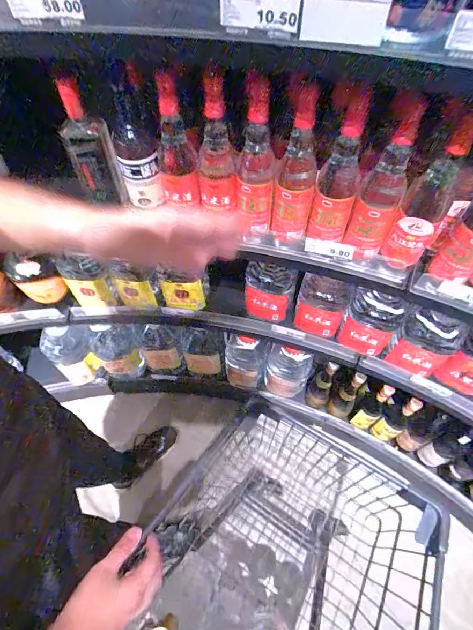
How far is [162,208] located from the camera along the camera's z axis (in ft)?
2.217

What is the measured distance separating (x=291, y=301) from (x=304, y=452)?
2.003 feet

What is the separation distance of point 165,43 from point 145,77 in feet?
0.179

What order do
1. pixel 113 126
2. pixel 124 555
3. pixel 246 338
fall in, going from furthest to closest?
1. pixel 246 338
2. pixel 113 126
3. pixel 124 555

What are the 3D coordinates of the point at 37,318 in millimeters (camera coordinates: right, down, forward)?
(-546, 10, 948)

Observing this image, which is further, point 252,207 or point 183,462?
point 183,462

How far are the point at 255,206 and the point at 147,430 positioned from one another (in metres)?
0.961

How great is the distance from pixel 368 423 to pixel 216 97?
95.5cm

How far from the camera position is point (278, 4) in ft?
1.231

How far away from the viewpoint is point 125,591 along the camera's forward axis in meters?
0.414

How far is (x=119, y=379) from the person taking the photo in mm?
1250

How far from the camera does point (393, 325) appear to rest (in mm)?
742

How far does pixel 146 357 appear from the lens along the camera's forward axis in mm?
1147

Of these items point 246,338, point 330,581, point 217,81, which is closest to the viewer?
point 217,81

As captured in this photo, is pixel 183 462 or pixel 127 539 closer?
pixel 127 539

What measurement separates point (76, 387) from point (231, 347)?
596 mm

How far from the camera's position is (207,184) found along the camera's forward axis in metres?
0.620

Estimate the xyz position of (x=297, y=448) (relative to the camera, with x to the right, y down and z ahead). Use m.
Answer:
(0.210, 0.456, 1.180)

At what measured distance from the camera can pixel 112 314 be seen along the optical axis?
3.165 feet

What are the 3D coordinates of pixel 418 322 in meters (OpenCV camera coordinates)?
(0.370, 0.016, 0.702)

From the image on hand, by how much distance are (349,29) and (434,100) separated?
14.0cm

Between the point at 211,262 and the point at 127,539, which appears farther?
the point at 211,262

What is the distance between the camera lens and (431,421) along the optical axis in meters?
0.916
